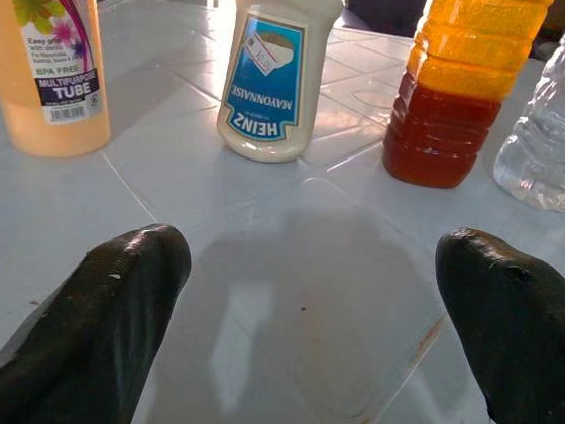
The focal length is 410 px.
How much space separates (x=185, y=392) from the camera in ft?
0.426

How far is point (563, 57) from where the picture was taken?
252 millimetres

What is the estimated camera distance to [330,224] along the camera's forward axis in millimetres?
219

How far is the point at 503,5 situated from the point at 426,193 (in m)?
0.110

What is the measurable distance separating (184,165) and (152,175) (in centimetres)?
2.1

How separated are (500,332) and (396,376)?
0.257 feet

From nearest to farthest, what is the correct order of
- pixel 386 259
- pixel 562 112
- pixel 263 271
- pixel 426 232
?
pixel 263 271 < pixel 386 259 < pixel 426 232 < pixel 562 112

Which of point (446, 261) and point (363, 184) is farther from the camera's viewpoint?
point (363, 184)

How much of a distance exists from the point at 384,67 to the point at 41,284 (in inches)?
19.17

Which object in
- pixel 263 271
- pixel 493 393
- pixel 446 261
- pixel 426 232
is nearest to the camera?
pixel 493 393

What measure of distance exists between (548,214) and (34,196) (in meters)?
0.303

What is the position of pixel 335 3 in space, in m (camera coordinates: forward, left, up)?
(0.210, -0.027, 0.106)

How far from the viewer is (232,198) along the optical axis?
22.6 cm

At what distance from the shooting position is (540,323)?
0.066 metres

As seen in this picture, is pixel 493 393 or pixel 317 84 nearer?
pixel 493 393

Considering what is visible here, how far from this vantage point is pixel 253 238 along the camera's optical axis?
20.0 cm

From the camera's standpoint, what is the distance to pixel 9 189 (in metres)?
0.206

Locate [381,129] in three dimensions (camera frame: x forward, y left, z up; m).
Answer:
(0.346, -0.083, 0.069)

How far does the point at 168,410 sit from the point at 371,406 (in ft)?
0.216

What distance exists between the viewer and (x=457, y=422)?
5.25 inches

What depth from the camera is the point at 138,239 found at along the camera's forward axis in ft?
0.271

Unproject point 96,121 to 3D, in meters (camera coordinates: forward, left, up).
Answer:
(0.228, 0.104, 0.050)

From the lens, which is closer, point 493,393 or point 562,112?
point 493,393
